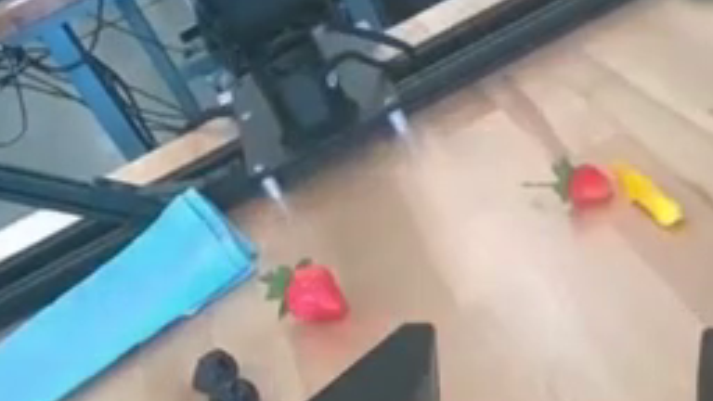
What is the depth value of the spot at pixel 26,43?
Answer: 1919mm
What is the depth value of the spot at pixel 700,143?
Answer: 504mm
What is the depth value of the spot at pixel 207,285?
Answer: 605mm
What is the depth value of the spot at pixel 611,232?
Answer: 476mm
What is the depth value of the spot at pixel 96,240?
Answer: 713mm
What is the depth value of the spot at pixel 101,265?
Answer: 682mm
